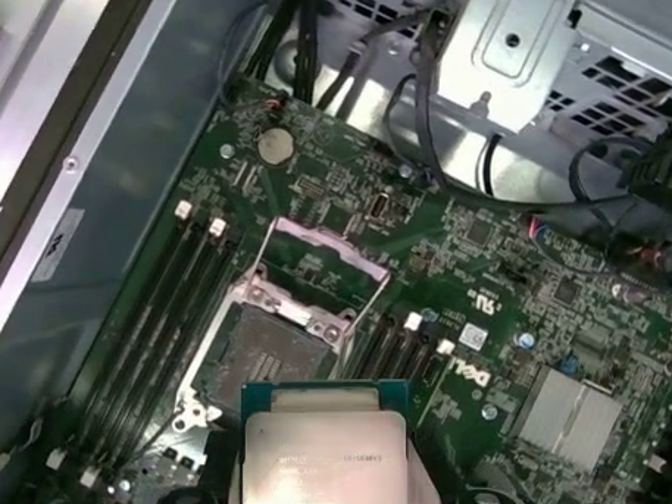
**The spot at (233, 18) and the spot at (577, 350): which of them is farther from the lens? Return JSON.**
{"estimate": "spot at (577, 350)"}

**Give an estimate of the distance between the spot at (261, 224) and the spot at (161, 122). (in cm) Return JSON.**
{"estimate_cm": 9.0}

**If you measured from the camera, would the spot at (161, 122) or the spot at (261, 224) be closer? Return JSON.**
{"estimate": "spot at (161, 122)"}

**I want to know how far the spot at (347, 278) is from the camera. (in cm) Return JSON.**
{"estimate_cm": 32.7}

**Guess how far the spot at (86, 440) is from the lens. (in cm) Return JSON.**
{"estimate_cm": 31.1}

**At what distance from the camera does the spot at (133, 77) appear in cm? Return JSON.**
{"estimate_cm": 17.3}

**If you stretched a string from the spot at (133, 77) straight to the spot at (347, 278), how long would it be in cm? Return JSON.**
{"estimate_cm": 18.2}

